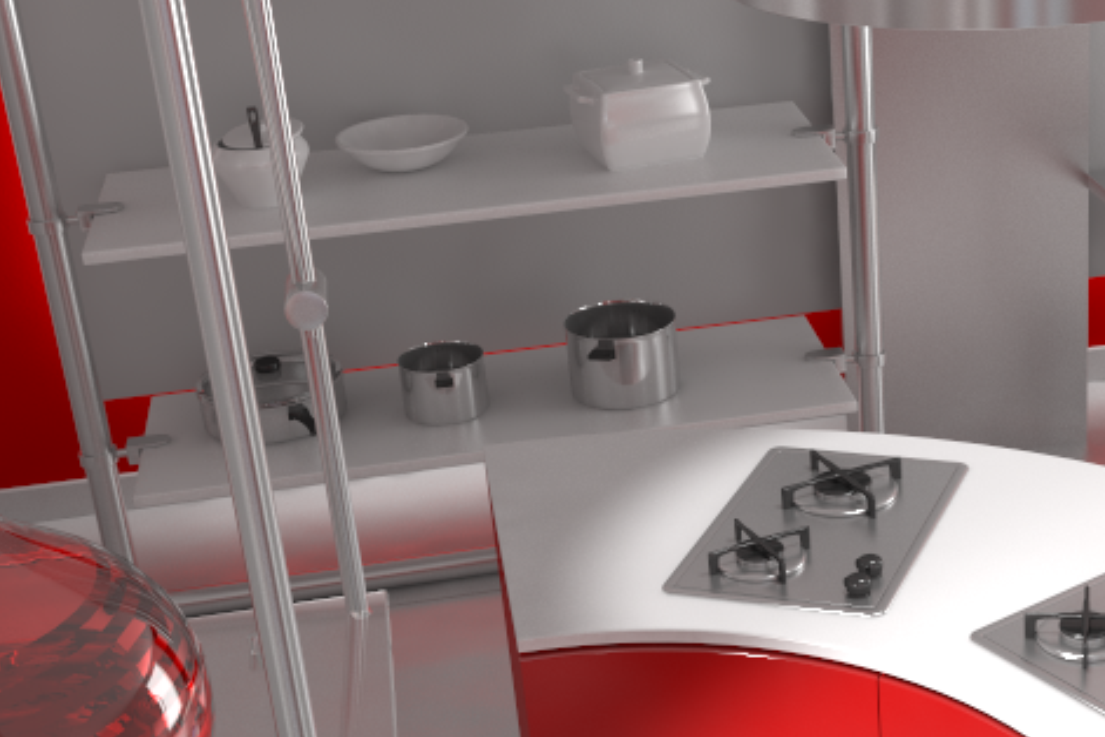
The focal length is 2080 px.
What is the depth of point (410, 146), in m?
4.268
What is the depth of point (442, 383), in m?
4.359
